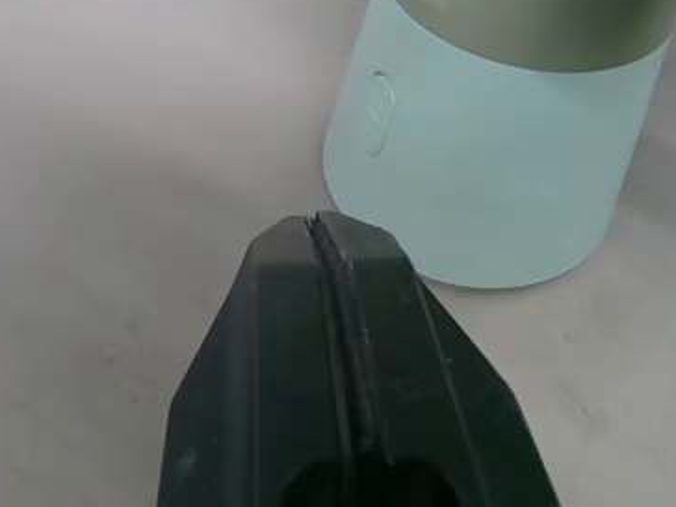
If I'm looking through this camera, how far away is the surface at 500,240? In centimetres, please. A rough figure will do. Digits only. 17
What's the 3D distance the surface at 238,58 to the surface at 650,69? In centimetres, please. A rough figure will do. Digits only. 12
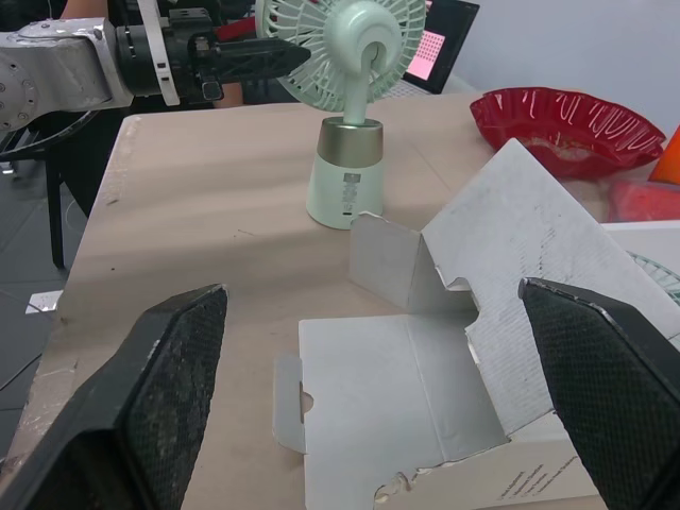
If I'm looking through this camera, how far away is the surface at 545,456? In centimetres, please. A rough figure will do. Digits only. 18
What's the 3D distance the surface at 545,456 to the surface at 74,397? In centimetres, please. A rough figure will do. Digits only. 19
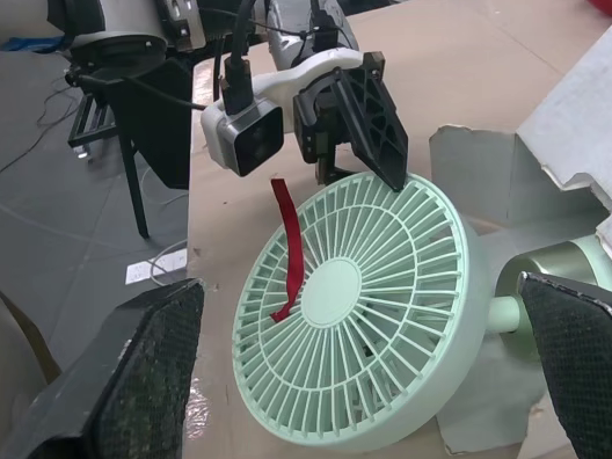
If I'm looking through this camera, how far away is the surface at 197,423? In centimetres, please. A rough figure will do. Digits only. 27
What's the 3D distance the surface at 600,458 to the surface at 153,56? In centimetres, please. A rough figure will do. Digits only. 32
